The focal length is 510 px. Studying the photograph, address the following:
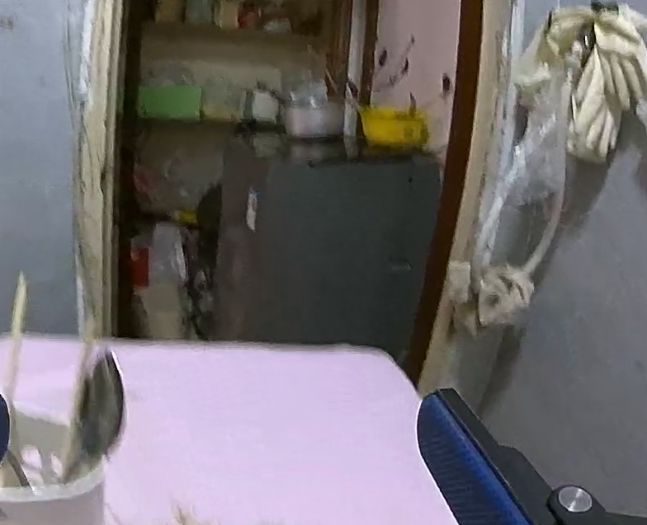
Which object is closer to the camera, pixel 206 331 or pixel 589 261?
pixel 589 261

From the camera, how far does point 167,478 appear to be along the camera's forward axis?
36.0 cm

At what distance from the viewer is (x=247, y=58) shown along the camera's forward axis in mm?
2016

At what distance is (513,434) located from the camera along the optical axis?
0.989 m

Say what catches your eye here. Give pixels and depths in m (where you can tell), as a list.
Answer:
- pink-clothed table (272, 417): 0.466 m
- open doorway (289, 87)

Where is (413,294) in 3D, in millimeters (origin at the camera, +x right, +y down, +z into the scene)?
(266, 93, 1469)

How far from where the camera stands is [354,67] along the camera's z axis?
6.505ft

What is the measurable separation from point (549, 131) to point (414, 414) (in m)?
0.527

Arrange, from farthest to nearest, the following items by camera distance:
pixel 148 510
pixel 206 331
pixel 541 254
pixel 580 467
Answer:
pixel 206 331, pixel 541 254, pixel 580 467, pixel 148 510

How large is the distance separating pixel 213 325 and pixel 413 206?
87.7cm

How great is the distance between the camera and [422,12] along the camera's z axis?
4.803 feet

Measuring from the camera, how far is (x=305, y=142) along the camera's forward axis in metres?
1.470

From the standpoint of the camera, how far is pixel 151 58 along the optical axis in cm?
187.3

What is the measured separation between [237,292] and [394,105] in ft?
2.733

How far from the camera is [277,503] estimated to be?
36.4 centimetres

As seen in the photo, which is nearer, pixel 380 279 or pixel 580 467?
pixel 580 467

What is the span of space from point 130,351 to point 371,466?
0.279 metres

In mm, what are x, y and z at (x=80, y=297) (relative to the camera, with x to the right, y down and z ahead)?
(-413, 64, 799)
